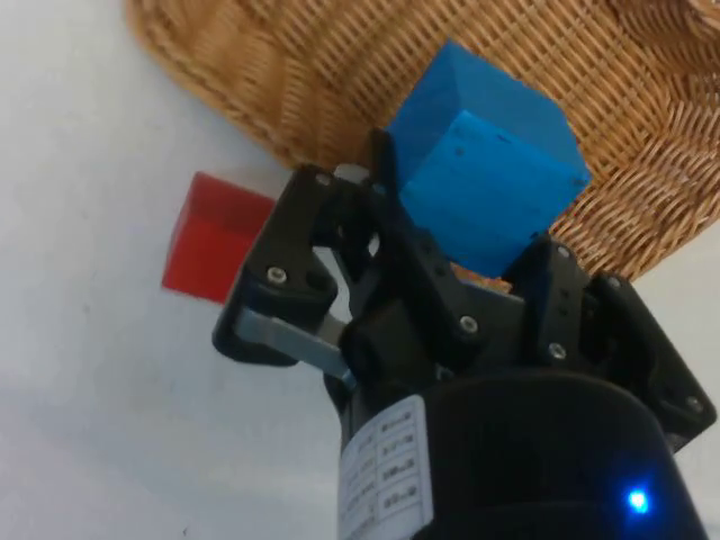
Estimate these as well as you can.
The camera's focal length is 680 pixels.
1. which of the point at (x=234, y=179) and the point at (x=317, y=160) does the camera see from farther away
point at (x=234, y=179)
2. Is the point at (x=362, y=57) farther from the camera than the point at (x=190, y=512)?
No
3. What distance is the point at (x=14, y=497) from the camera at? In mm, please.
539
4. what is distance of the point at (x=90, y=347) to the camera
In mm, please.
455
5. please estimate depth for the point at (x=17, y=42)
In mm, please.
338
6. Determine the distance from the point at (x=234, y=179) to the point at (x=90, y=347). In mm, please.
160
